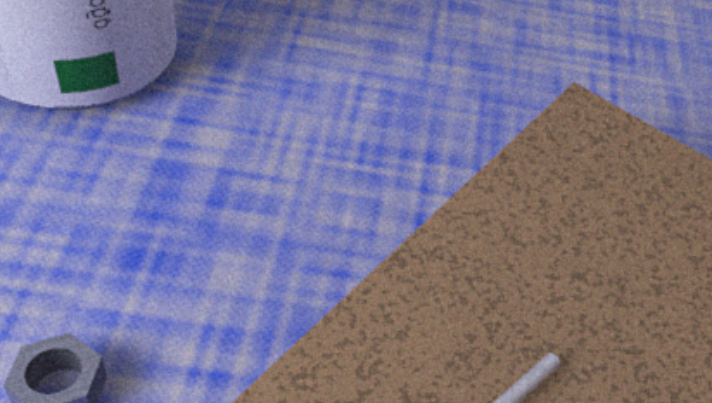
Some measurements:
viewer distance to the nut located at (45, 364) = 9 in
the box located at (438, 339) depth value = 8 in
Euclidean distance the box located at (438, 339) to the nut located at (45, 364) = 4 in
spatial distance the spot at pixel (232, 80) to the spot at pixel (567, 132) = 5 in
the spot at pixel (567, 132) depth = 10 in
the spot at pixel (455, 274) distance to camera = 9 in
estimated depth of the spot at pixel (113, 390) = 9 in
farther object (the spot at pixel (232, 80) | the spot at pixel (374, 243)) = the spot at pixel (232, 80)
